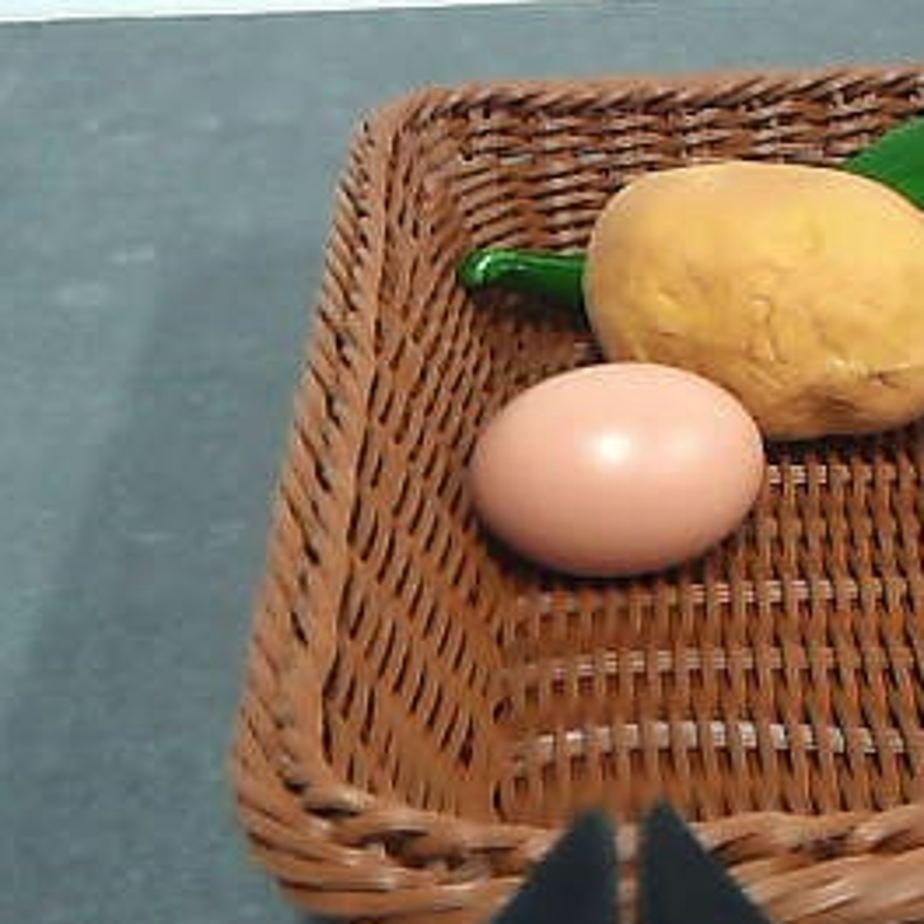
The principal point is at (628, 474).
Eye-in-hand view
position of the smooth pale egg wrt camera, x right, y down, z forward, units centimetres?
=> [-0.3, -0.1, 31.1]
